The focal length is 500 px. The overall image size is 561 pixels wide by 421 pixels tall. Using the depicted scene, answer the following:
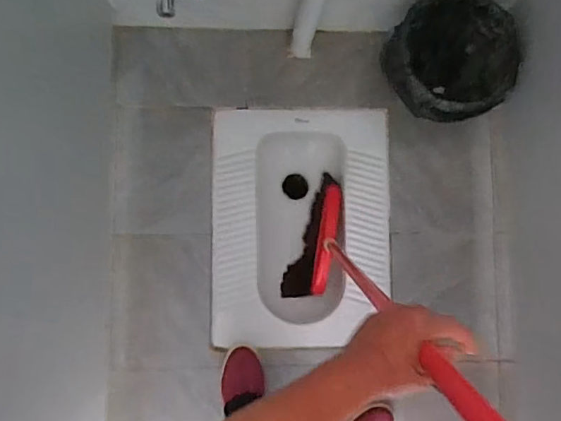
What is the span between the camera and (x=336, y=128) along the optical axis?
4.122 feet

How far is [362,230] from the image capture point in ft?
4.08

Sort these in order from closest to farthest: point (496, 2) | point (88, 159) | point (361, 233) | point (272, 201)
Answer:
1. point (496, 2)
2. point (88, 159)
3. point (361, 233)
4. point (272, 201)

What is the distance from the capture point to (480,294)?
1.30m

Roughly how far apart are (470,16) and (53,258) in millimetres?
1030

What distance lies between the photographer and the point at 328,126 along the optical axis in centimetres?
126.1

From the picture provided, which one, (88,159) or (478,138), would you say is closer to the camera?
(88,159)

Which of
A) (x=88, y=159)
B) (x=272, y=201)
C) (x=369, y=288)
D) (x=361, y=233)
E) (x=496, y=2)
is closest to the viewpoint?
(x=369, y=288)

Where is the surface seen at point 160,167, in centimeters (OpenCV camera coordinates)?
(-29.2, -10.4, 121.7)

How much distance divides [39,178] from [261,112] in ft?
1.73

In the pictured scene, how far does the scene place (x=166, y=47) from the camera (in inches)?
48.28

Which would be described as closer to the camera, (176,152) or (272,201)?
(176,152)

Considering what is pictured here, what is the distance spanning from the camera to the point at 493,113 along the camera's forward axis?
4.008 feet

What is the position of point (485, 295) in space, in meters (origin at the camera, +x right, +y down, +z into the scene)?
(0.533, 0.221, 1.301)

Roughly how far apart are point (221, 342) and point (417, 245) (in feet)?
1.82

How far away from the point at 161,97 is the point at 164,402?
0.74m

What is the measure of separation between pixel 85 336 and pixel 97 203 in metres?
0.29

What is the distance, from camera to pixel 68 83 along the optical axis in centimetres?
106.4

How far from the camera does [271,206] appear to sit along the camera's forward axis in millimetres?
1367

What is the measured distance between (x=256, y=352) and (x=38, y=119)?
0.70 metres

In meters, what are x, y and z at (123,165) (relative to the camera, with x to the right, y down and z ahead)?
(-0.374, -0.107, 1.195)

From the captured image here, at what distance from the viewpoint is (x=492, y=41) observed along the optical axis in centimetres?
108.6

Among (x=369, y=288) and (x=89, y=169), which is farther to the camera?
(x=89, y=169)
